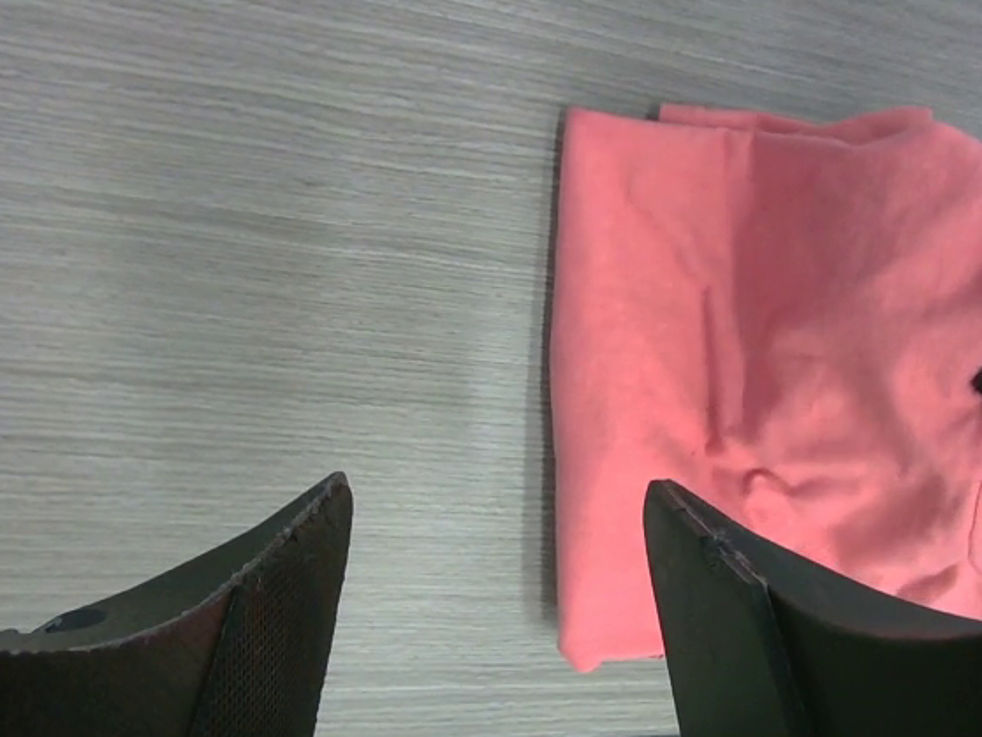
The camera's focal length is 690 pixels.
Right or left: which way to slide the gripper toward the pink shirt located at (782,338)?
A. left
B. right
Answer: B
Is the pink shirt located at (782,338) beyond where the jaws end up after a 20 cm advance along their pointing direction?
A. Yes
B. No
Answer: B
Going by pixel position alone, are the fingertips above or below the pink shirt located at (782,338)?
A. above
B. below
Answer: B
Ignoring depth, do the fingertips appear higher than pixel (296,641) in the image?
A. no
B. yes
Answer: B
